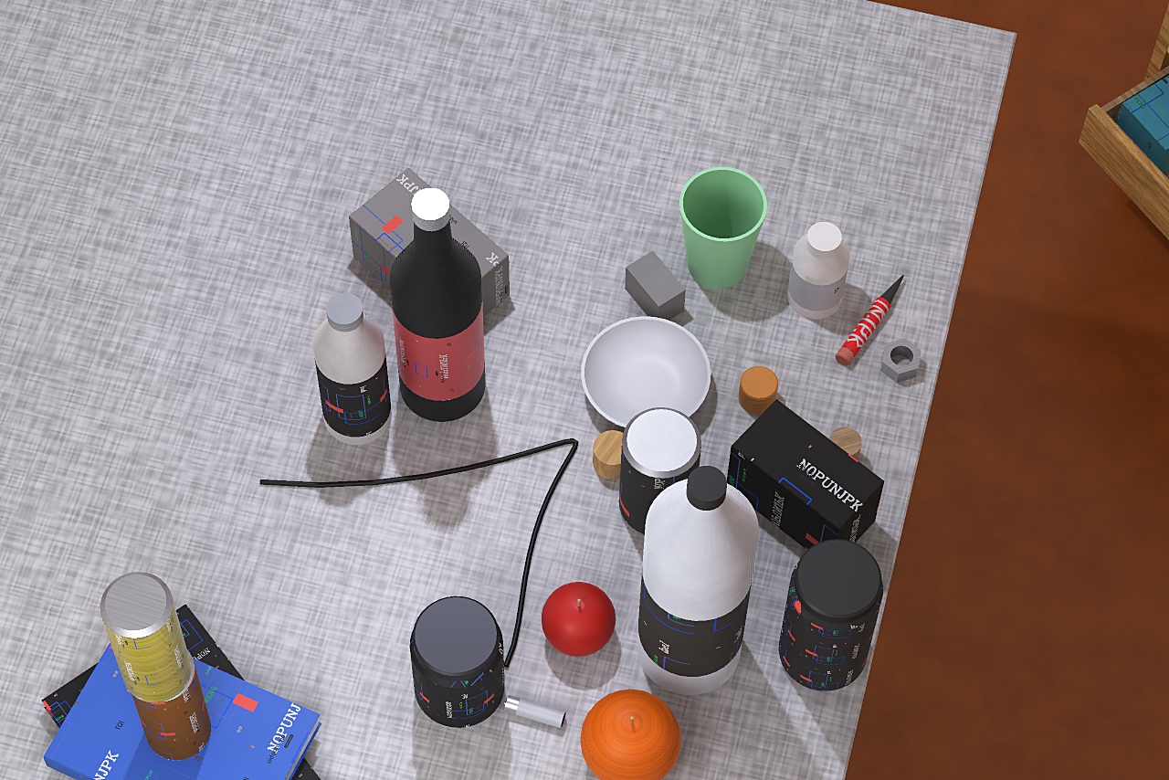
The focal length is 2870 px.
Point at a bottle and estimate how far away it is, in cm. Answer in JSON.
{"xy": [696, 583], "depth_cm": 220.4}
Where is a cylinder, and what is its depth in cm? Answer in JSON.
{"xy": [757, 389], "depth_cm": 250.9}
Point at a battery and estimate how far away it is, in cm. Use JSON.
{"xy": [534, 711], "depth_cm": 238.1}
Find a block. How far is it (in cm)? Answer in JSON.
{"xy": [655, 288], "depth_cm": 254.5}
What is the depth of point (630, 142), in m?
2.66
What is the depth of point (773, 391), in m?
2.51
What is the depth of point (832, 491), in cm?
240.6
